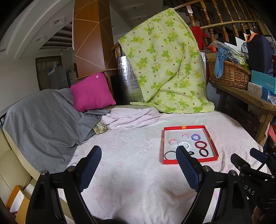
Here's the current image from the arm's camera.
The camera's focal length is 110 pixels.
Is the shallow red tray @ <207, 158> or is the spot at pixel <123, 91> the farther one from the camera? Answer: spot at pixel <123, 91>
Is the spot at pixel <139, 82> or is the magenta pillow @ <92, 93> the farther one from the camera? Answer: spot at pixel <139, 82>
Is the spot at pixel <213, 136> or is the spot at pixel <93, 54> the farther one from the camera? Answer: spot at pixel <93, 54>
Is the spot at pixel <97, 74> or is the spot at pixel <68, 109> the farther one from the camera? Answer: spot at pixel <97, 74>
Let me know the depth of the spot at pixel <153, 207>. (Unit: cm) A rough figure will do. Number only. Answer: 26
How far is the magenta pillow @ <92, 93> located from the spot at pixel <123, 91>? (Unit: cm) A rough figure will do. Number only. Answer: 46
